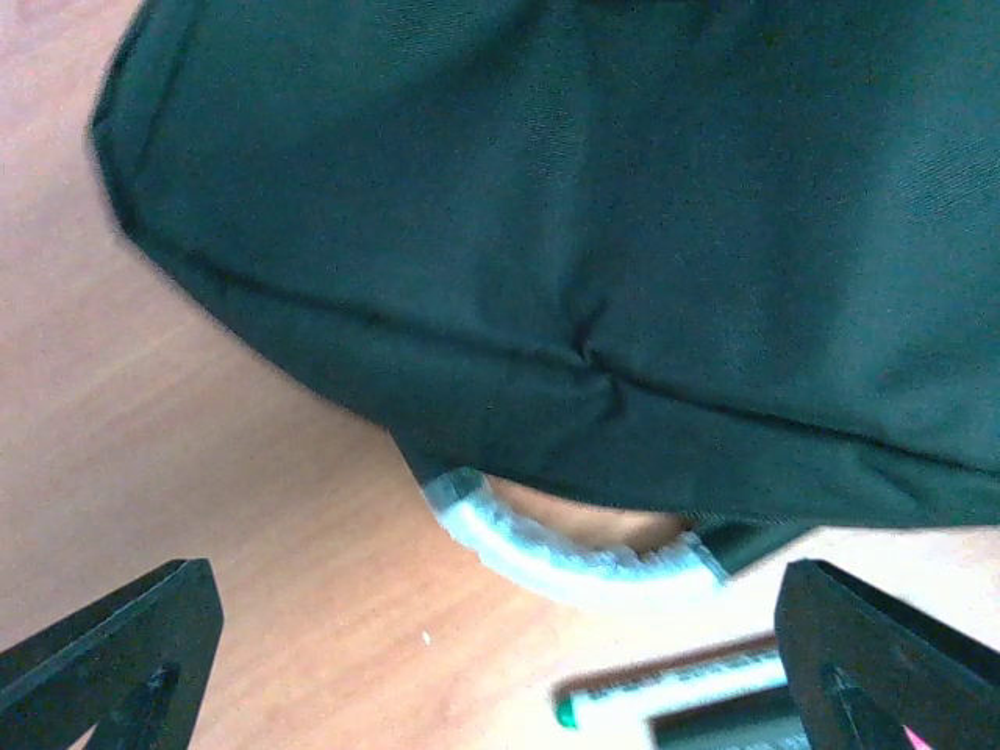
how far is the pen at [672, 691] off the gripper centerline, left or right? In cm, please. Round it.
My estimate is 6 cm to the right.

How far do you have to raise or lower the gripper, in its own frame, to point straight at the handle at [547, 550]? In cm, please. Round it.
Move 8 cm down.

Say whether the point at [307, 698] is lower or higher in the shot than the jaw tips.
The point at [307, 698] is lower in the shot.

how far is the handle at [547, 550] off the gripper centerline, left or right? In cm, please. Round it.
My estimate is 2 cm to the right.

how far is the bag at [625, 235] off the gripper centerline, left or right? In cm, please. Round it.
My estimate is 3 cm to the right.

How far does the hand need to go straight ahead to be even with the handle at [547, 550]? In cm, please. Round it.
11 cm from the fingertips.

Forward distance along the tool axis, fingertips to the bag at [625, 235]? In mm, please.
I'd say 94 mm.

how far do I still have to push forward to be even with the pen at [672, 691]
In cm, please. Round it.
8 cm.

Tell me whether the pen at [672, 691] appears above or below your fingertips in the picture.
The pen at [672, 691] appears below the fingertips in the picture.

